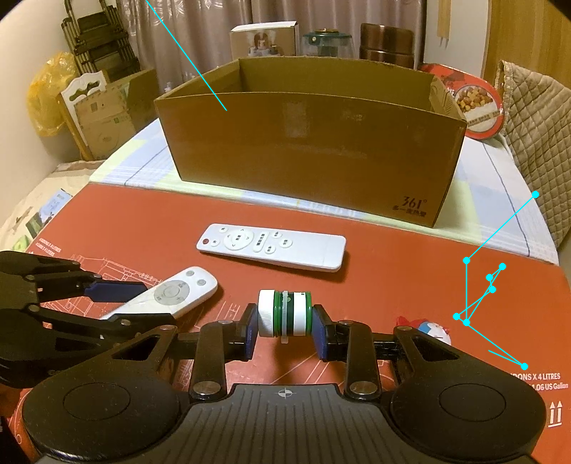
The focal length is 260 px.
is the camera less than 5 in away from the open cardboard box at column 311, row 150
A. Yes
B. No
B.
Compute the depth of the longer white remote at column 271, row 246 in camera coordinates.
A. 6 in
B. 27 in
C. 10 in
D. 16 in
C.
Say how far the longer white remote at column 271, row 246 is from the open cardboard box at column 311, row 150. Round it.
4 in
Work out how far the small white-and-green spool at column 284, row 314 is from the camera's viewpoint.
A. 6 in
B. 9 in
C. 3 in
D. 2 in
A.
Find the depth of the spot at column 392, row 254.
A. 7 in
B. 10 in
B.
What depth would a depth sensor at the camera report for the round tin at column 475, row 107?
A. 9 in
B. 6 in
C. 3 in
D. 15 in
D.
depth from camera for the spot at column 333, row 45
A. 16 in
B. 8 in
A.
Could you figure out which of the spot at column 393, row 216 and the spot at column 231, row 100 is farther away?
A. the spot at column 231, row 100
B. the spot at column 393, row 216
B.
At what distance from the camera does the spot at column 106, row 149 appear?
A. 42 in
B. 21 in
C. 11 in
A.
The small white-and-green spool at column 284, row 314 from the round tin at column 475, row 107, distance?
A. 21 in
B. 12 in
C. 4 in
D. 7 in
A.
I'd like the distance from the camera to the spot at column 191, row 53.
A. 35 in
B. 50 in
B.
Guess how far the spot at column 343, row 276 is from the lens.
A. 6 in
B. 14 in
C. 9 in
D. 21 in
C.
